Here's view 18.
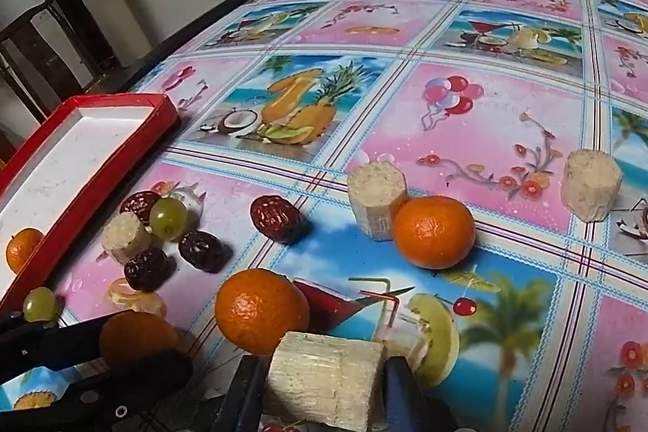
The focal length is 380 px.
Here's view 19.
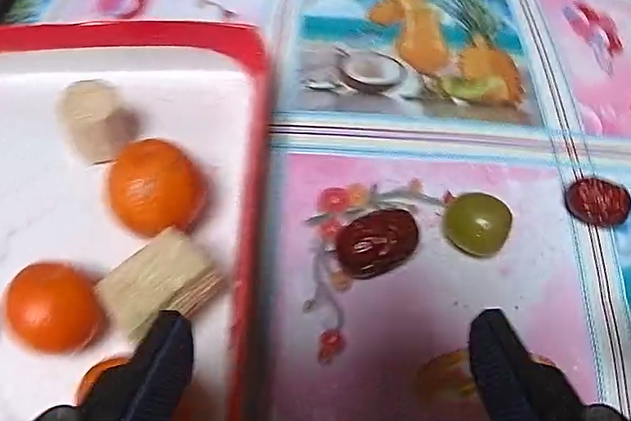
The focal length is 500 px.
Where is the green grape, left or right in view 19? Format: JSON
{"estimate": "right"}
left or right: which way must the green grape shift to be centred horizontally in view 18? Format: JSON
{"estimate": "right"}
